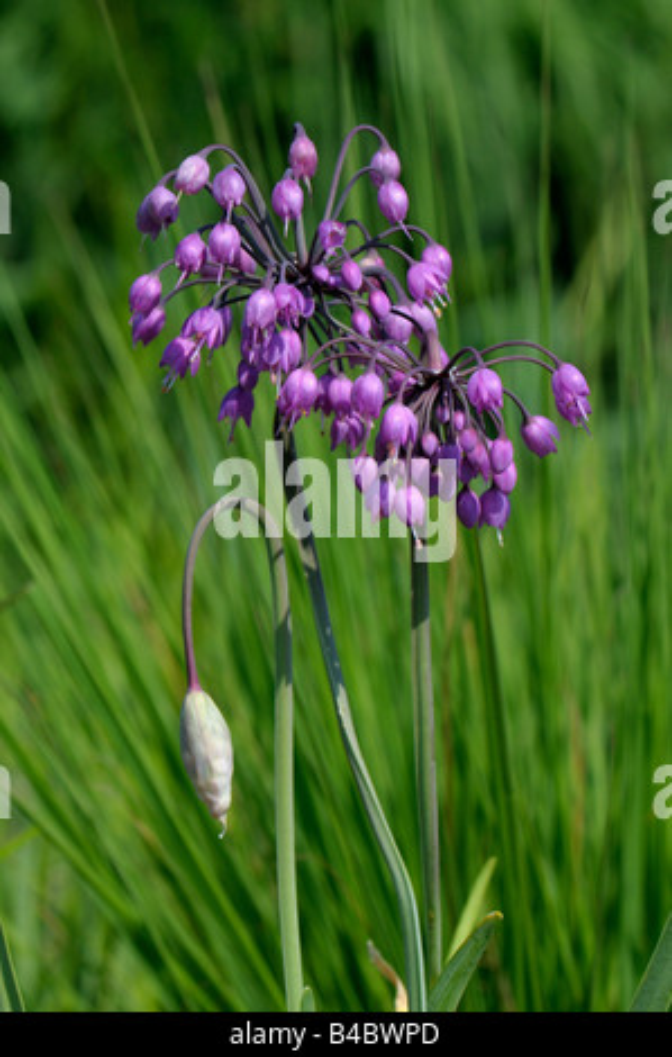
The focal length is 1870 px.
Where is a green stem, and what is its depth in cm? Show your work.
Location: (356, 759)
Endpoints: (284, 435), (423, 1010)
Apparent span = √((423 − 284)² + (1010 − 435)²) = 592 px
Real span ≈ 10.1 cm
Depth = focal length × real span / apparent span = 1870 × 10.1 / 592 = 31.9 cm
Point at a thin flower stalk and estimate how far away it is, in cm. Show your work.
Location: (282, 723)
Endpoints: (232, 498), (300, 1006)
Apparent span = √((300 − 232)² + (1006 − 498)²) = 513 px
Real span ≈ 8.6 cm
Depth = focal length × real span / apparent span = 1870 × 8.6 / 513 = 31.3 cm
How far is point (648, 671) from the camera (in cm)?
43.6
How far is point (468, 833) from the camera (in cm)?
44.5
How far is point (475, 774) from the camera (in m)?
0.44
